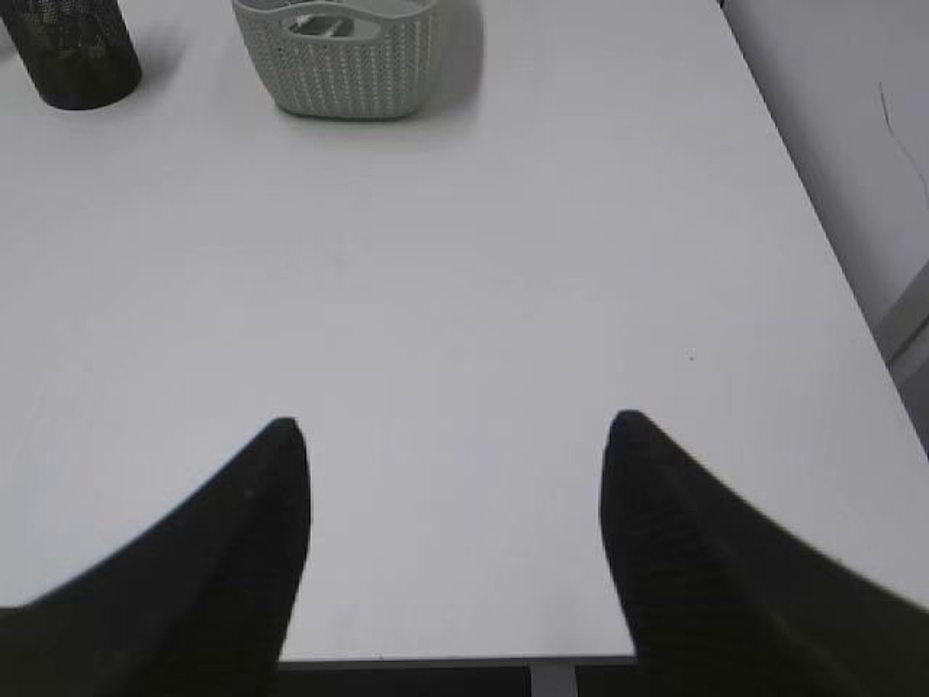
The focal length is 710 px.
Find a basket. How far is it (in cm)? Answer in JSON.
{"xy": [349, 57], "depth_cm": 47.7}
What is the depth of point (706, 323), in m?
0.417
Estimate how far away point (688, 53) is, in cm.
58.1
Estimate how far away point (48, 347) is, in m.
0.399
